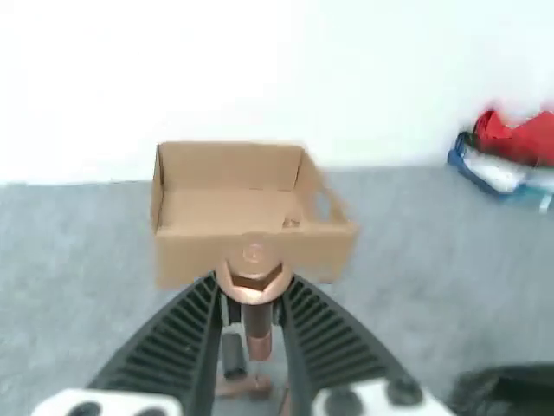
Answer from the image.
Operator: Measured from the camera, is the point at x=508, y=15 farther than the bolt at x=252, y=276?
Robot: yes
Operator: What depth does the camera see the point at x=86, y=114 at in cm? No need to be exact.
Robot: 47 cm
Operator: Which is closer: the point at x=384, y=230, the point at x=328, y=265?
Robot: the point at x=328, y=265
